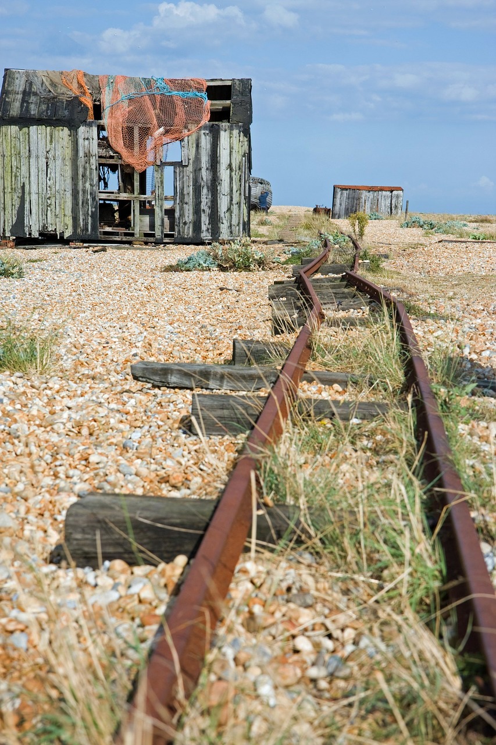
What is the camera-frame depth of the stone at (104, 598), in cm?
209.0
